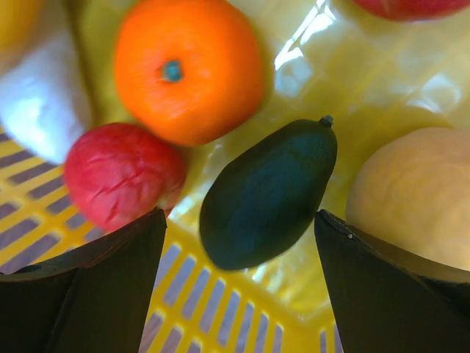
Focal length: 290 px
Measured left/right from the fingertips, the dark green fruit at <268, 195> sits 14 millimeters to the right.
